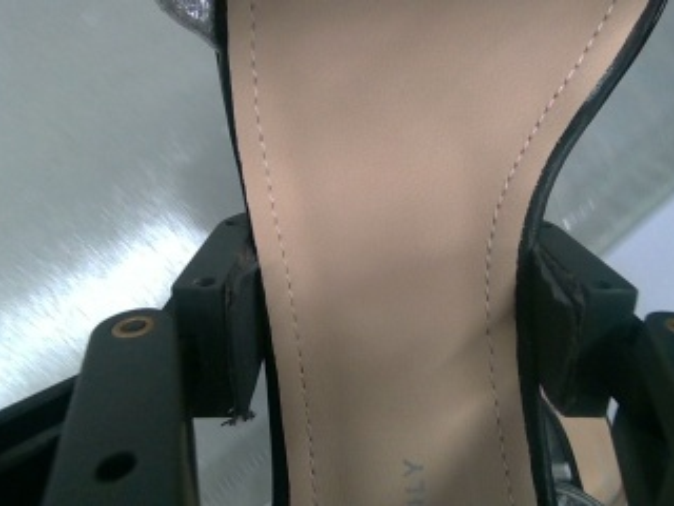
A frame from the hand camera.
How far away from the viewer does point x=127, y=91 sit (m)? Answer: 0.345
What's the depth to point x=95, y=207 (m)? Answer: 0.328
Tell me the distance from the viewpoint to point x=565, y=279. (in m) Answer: 0.077
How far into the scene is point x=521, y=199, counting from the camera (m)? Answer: 0.084
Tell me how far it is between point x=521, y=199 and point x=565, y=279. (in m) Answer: 0.017
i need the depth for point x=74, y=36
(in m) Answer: 0.342
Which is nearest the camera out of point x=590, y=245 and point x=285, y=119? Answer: point x=285, y=119
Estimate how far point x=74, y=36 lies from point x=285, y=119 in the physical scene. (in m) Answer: 0.343
